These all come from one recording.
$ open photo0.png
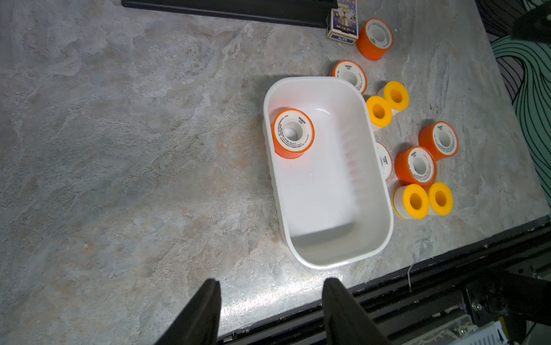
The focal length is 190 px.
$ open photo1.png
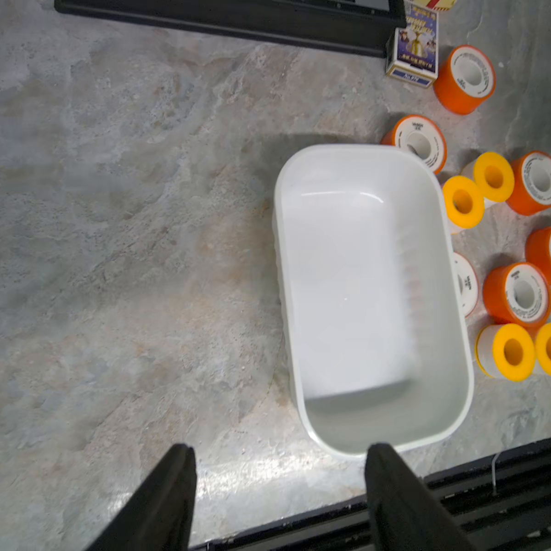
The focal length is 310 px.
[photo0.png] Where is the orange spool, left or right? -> Right
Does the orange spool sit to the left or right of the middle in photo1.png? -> Right
